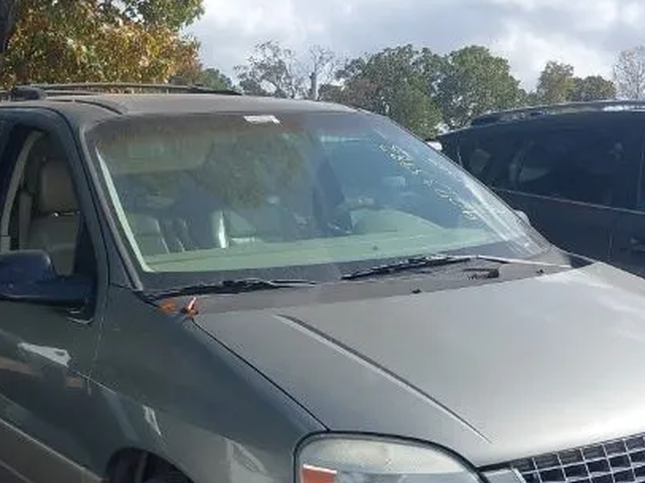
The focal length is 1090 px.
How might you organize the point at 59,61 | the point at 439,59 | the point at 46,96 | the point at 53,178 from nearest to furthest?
1. the point at 53,178
2. the point at 46,96
3. the point at 59,61
4. the point at 439,59

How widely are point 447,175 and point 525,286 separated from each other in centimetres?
103

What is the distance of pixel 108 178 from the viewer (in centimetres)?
385

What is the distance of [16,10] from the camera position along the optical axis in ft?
41.9

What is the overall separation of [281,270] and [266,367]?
0.70 meters

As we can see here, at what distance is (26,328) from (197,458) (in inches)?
48.3

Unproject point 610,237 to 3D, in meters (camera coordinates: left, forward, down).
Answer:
(-1.63, 6.33, -0.01)

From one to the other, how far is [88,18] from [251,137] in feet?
30.3

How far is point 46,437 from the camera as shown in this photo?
3.78 m

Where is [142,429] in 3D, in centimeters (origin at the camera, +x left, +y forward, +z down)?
(54, 321, 56)

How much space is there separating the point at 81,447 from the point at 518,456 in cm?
155

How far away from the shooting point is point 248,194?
4.00 meters

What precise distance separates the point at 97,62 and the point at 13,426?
31.6 ft

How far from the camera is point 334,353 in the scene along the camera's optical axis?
3035mm

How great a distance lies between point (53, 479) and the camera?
3.77 metres

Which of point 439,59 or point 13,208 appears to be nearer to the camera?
point 13,208

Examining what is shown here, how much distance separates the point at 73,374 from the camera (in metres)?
3.59

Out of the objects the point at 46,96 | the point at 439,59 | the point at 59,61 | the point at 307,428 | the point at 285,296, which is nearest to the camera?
the point at 307,428

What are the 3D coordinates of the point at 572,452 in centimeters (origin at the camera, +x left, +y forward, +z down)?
(-63, 277, 53)

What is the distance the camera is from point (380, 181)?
4333 millimetres

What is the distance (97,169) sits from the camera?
3.87m

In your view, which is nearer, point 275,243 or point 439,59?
point 275,243

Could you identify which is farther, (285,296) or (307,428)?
(285,296)
